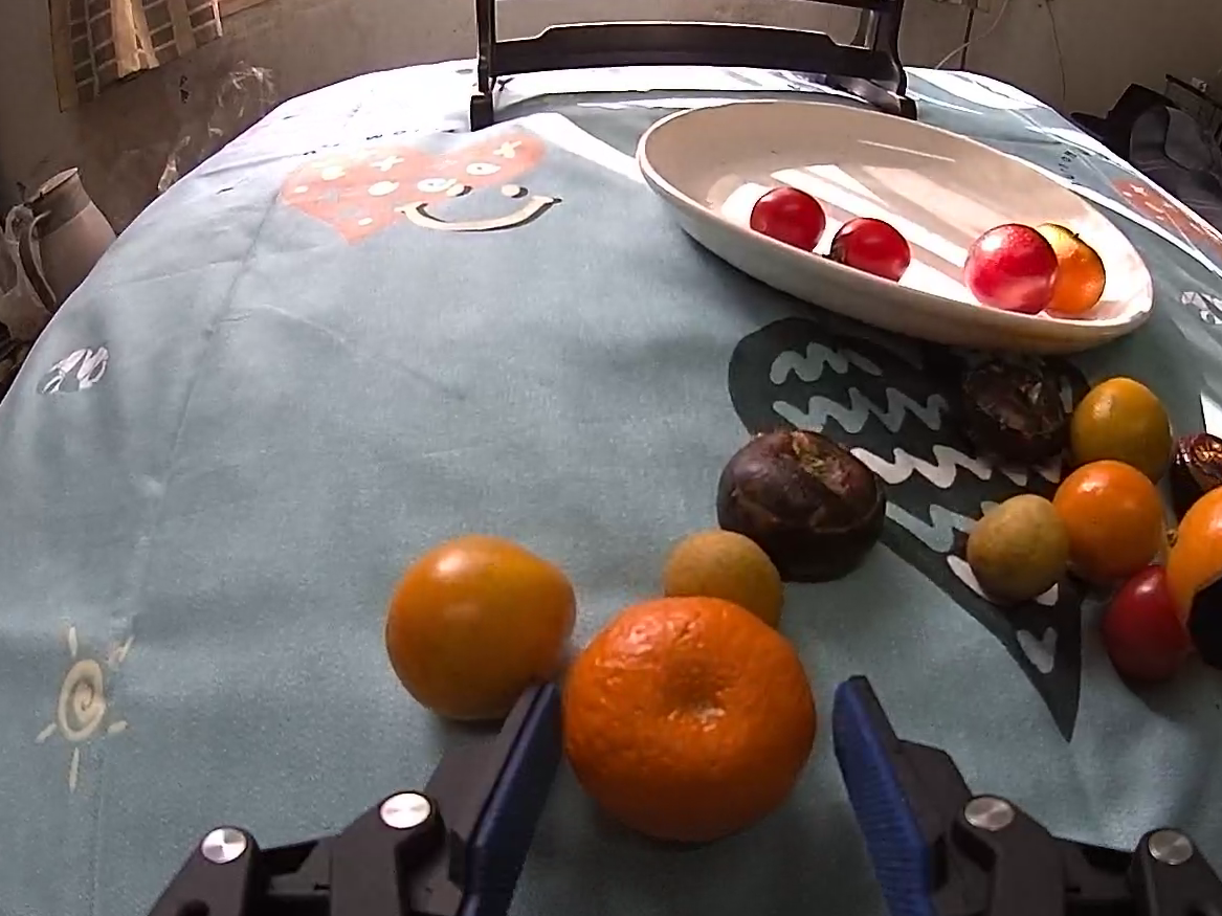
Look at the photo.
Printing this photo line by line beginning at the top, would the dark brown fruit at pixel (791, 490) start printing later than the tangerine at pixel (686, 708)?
no

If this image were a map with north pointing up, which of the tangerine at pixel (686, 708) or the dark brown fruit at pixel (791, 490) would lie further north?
the dark brown fruit

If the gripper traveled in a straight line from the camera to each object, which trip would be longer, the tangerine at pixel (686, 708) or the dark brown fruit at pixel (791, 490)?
the dark brown fruit

